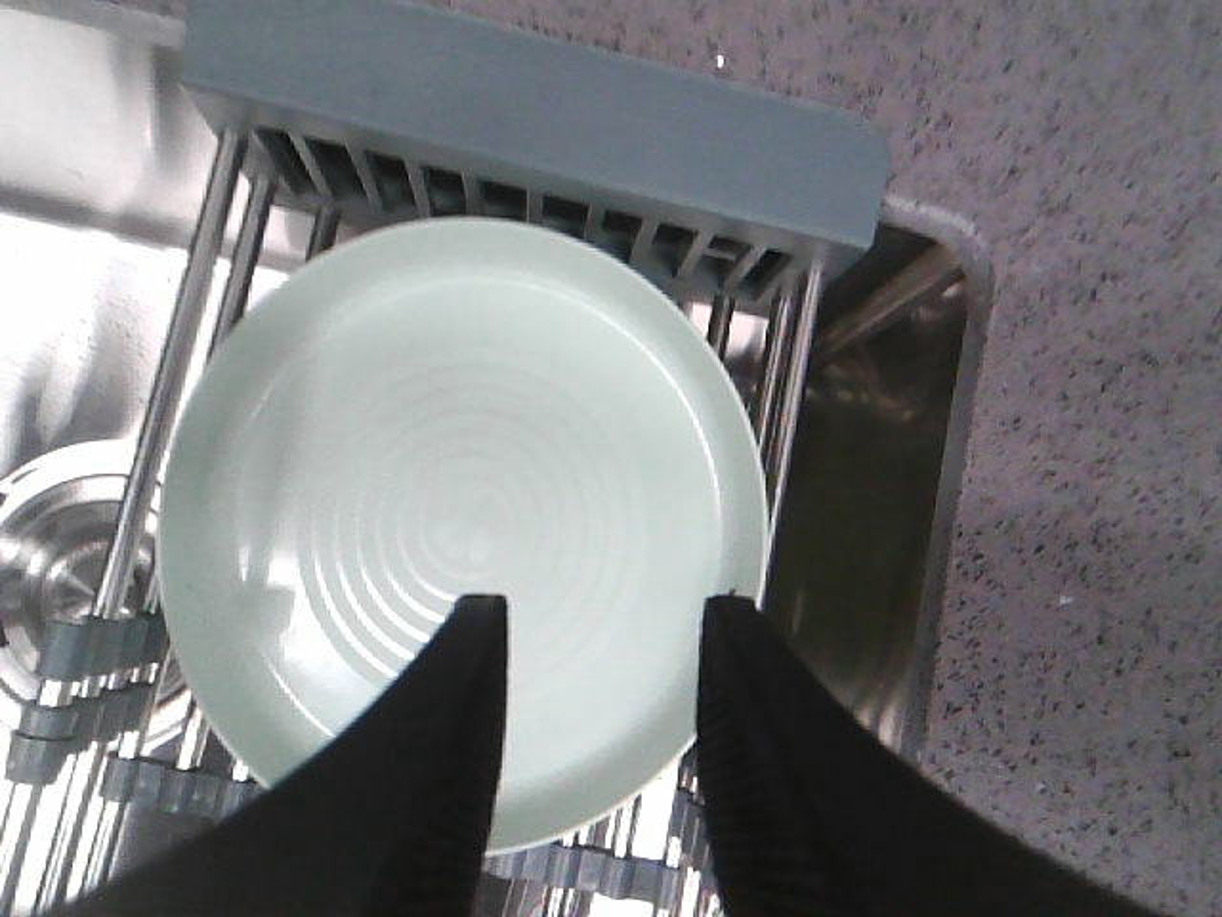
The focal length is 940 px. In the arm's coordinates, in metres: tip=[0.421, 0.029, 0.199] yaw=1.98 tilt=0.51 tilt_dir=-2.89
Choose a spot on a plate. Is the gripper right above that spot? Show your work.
Plate: pixel (464, 405)
Spot straight below the gripper: (546, 601)
Gap right in the picture ≈ -0.027 m
Gap up in the picture ≈ 0.061 m
Picture right, in the arm's axes = (cos(yaw), sin(yaw)) = (cos(1.98), sin(1.98)) = (-0.398, 0.917)
Picture up, in the arm's axes = (-sin(yaw), cos(yaw)) = (-0.917, -0.398)
Move = gap right · picture right + gap up · picture up = -0.027 · (-0.398, 0.917) + 0.061 · (-0.917, -0.398) = (-0.045, -0.049) m
New position = tip + move = (0.421, 0.029) + (-0.045, -0.049) = (0.376, -0.020) m
Length of the move = √((-0.045)² + (-0.049)²) = 0.067 m
Lined up (within 0.02 m)? 0.067 ≥ 0.02, so no
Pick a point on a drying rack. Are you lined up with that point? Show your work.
Drying rack: pixel (363, 115)
Spot straight below the gripper: (546, 601)
Gap right in the picture ≈ -0.055 m
Gap up in the picture ≈ 0.130 m
Picture right, in the arm's axes = (cos(yaw), sin(yaw)) = (cos(1.98), sin(1.98)) = (-0.398, 0.917)
Picture up, in the arm's axes = (-sin(yaw), cos(yaw)) = (-0.917, -0.398)
Move = gap right · picture right + gap up · picture up = -0.055 · (-0.398, 0.917) + 0.130 · (-0.917, -0.398) = (-0.097, -0.102) m
New position = tip + move = (0.421, 0.029) + (-0.097, -0.102) = (0.324, -0.073) m
Length of the move = √((-0.097)² + (-0.102)²) = 0.141 m
Lined up (within 0.02 m)? 0.141 ≥ 0.02, so no
